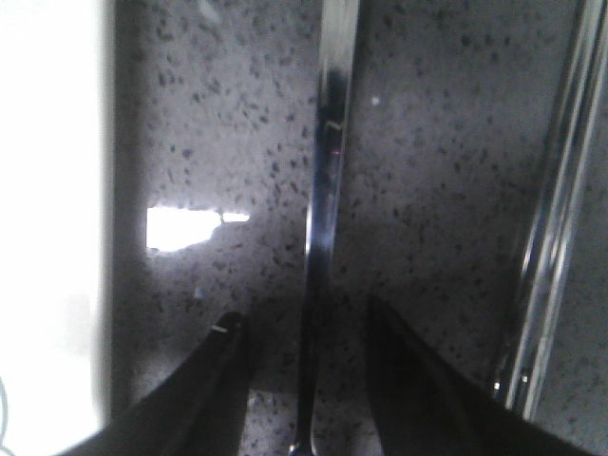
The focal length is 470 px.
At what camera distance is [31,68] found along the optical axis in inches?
4.35

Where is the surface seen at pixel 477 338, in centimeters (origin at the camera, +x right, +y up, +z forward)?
(4.7, -3.3, 12.6)

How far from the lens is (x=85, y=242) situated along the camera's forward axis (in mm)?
118

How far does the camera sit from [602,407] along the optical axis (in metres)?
0.131

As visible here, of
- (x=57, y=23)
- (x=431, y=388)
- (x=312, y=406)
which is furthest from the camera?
(x=312, y=406)

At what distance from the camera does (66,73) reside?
0.111 meters

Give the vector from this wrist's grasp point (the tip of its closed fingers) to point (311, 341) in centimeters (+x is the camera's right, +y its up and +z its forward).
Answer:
(0.0, -0.1, 0.9)

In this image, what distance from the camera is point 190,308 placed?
124 millimetres

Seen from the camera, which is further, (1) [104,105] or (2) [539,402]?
(2) [539,402]

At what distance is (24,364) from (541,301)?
0.452ft

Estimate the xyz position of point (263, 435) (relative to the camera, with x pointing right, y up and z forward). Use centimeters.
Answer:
(-1.0, -6.1, 13.2)

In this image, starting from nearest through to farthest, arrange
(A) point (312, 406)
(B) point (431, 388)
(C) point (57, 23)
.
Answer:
(B) point (431, 388) → (C) point (57, 23) → (A) point (312, 406)

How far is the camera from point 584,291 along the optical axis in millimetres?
124

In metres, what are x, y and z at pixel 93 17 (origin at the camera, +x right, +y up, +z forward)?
(-0.047, 0.046, 0.108)

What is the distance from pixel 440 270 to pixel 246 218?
5.2 cm

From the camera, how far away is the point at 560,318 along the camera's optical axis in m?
0.125

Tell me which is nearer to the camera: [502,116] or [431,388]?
[431,388]

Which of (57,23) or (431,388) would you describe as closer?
(431,388)

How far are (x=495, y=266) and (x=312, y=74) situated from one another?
68 mm

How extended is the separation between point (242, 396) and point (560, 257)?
0.286 feet

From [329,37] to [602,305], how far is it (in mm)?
99

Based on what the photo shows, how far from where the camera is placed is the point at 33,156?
11.4 centimetres

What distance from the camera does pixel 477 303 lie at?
0.125 metres

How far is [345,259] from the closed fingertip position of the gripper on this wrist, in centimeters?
2.3

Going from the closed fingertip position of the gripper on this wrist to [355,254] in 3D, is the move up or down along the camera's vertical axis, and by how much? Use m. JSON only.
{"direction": "up", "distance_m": 0.022}

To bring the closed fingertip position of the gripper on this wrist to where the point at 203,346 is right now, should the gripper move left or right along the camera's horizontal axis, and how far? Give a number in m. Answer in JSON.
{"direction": "left", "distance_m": 0.022}

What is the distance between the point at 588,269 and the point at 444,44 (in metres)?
0.069
